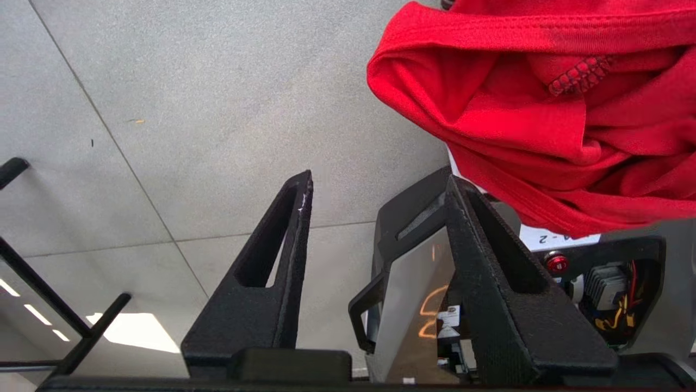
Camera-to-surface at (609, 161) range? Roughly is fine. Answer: Roughly 19 cm
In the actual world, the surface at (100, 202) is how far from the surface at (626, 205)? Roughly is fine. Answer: Roughly 80 cm
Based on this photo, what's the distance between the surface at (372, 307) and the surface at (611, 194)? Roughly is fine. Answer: Roughly 45 cm
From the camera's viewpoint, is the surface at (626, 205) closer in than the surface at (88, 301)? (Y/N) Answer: Y
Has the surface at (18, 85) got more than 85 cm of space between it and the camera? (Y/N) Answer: N
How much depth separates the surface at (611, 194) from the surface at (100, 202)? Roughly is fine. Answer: Roughly 48 cm
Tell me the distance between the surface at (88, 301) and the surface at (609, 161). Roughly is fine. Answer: Roughly 109 cm
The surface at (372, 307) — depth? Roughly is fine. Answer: Roughly 61 cm
